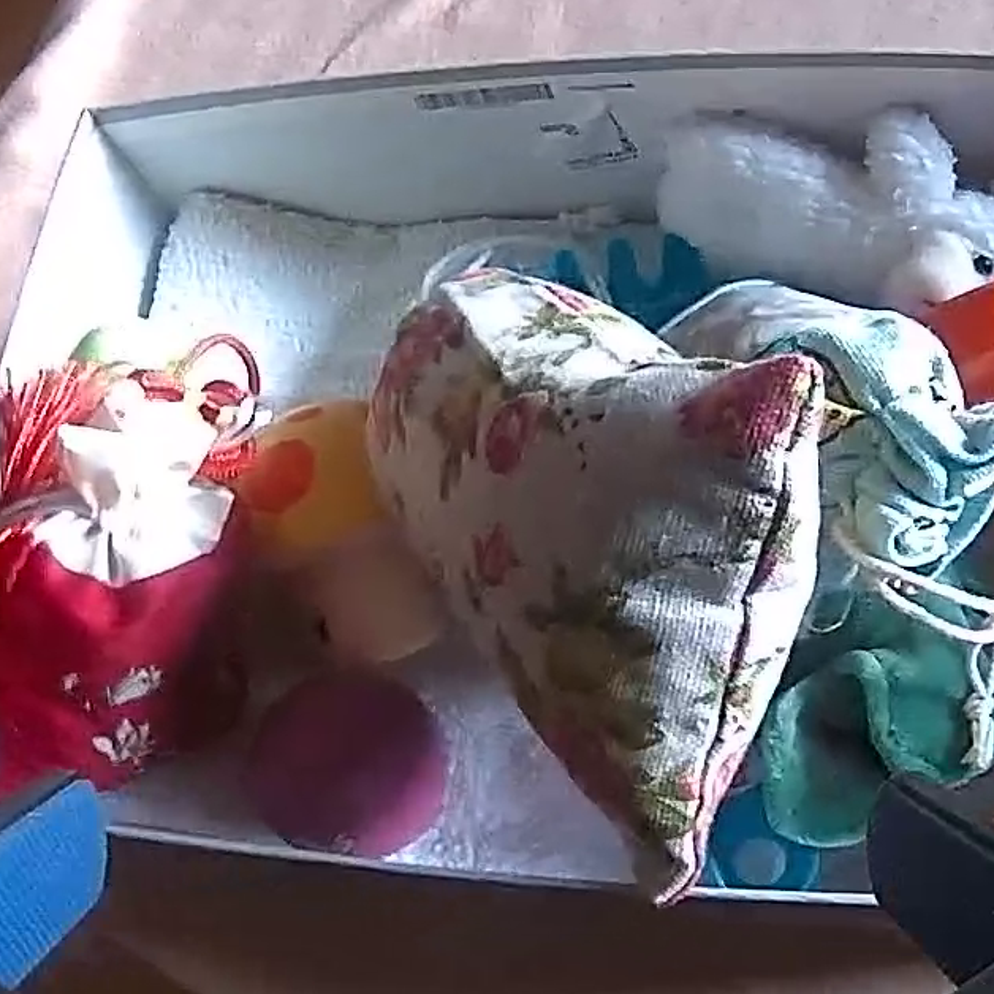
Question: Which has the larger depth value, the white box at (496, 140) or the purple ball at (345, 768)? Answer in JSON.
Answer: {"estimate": "white box"}

